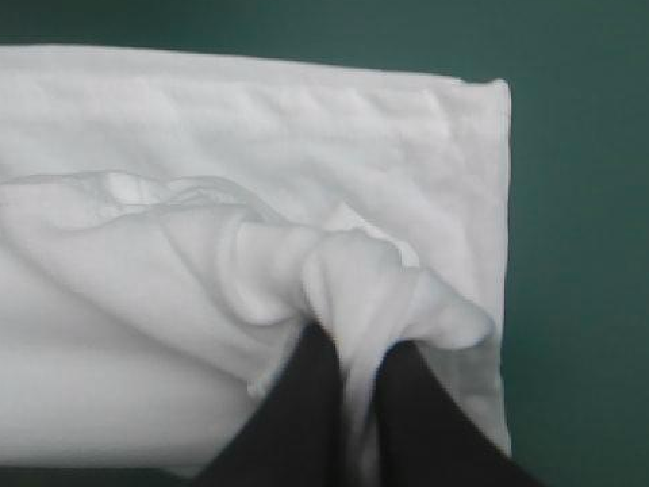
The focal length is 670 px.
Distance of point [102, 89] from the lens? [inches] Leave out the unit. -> 9
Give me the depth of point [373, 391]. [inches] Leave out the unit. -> 4
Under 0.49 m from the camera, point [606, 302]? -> Yes.
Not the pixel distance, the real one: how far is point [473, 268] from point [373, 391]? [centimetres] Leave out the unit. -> 13
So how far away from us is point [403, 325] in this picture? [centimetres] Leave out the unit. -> 11
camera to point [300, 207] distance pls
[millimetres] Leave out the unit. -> 230
